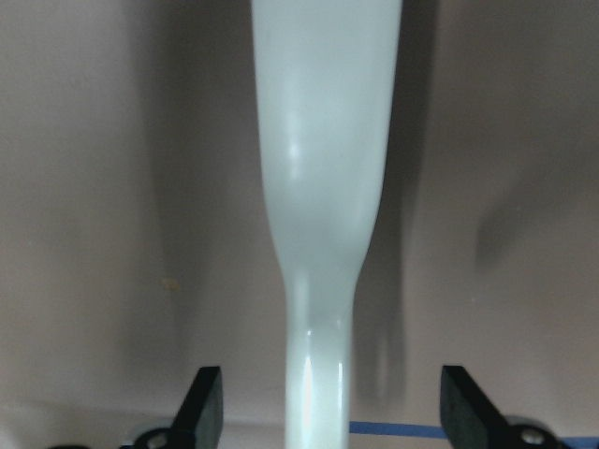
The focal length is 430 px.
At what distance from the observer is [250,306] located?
0.758 ft

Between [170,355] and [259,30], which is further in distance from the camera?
[170,355]

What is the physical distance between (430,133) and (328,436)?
0.13 m

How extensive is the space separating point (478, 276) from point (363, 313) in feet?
0.20

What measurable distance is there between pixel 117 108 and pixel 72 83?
0.02m

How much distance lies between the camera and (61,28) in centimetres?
17.6

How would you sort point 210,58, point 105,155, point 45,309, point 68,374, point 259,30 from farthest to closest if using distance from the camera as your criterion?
point 68,374 → point 45,309 → point 105,155 → point 210,58 → point 259,30

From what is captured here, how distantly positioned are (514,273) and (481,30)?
116 millimetres

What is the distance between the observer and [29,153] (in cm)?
20.0

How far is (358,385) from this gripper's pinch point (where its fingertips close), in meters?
0.10

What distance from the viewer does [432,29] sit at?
16.9 cm

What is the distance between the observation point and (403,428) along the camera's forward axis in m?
0.26

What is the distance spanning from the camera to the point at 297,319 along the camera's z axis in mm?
161

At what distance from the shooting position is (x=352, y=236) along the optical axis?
0.483 feet

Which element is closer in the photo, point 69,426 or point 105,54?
point 105,54

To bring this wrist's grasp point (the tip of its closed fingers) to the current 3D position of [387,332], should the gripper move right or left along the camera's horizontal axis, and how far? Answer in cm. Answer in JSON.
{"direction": "right", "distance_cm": 3.4}

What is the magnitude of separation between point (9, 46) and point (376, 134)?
159mm

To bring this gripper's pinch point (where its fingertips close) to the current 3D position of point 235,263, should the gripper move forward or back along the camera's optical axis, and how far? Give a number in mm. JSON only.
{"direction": "forward", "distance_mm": 60}

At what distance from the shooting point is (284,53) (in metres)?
0.12

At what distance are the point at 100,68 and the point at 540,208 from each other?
0.20 m

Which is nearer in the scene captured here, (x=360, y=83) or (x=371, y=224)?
(x=360, y=83)

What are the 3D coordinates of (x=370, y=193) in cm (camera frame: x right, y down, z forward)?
(2.2, -1.1, 14.2)

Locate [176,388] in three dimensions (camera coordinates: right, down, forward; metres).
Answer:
(-0.075, 0.097, 0.259)

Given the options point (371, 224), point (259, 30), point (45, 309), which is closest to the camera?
point (259, 30)

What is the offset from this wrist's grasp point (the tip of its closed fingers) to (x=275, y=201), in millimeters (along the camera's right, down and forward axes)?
(-21, -66, -16)

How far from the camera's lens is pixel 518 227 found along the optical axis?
0.671 ft

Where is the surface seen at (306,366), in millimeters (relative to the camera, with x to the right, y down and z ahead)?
(2, 53, 164)
